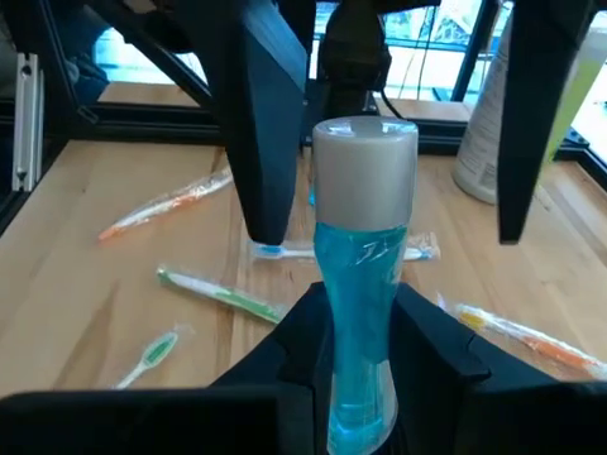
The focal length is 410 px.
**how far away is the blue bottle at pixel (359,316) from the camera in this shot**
The camera depth at the blue bottle at pixel (359,316) is 9.5 cm.

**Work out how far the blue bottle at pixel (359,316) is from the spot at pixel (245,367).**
The vector from the blue bottle at pixel (359,316) to the spot at pixel (245,367) has a length of 3.8 cm.

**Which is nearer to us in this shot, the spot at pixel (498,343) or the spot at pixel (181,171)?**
Between the spot at pixel (498,343) and the spot at pixel (181,171), the one that comes first in depth is the spot at pixel (498,343).

